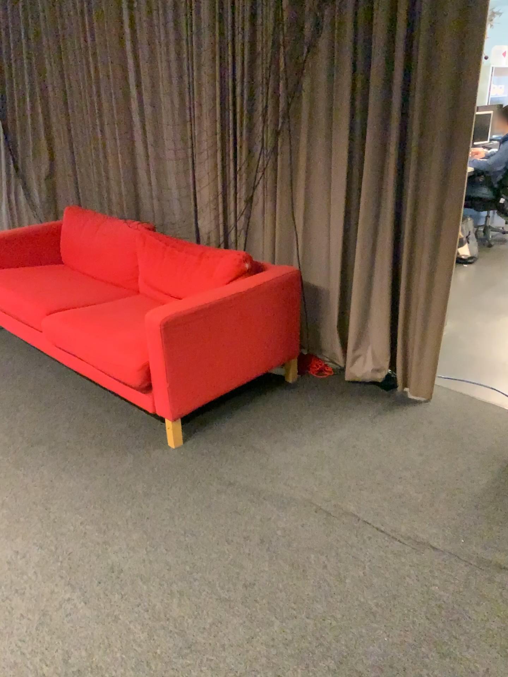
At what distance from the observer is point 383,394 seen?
2.94 meters

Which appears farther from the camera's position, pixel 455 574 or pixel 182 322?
pixel 182 322

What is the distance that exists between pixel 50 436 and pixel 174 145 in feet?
6.39

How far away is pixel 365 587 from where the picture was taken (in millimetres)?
1796

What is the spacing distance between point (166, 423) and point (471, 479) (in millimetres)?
1289

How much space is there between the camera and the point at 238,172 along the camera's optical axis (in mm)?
3143

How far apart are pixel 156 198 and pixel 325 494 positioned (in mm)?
2441

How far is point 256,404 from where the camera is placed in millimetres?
2852

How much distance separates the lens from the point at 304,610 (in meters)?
1.72

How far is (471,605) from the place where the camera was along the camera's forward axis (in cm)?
172

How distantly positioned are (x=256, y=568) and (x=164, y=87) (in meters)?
2.84

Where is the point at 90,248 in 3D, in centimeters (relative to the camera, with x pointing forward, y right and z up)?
(364, -105, 53)

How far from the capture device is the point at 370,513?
2.11 m

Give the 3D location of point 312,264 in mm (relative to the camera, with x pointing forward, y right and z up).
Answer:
(3016, 316, 355)

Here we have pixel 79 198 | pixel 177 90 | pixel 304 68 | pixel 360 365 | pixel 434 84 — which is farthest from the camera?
pixel 79 198

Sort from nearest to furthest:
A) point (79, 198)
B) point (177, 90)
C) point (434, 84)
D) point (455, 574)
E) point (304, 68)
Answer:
point (455, 574), point (434, 84), point (304, 68), point (177, 90), point (79, 198)

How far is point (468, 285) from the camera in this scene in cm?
452

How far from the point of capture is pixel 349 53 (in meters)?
2.56

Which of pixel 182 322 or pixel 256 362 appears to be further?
pixel 256 362

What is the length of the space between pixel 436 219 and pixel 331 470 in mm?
1215

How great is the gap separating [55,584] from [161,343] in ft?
3.17

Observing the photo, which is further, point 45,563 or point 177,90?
point 177,90

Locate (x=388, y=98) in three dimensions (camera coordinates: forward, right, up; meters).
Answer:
(2.52, 0.61, 1.04)
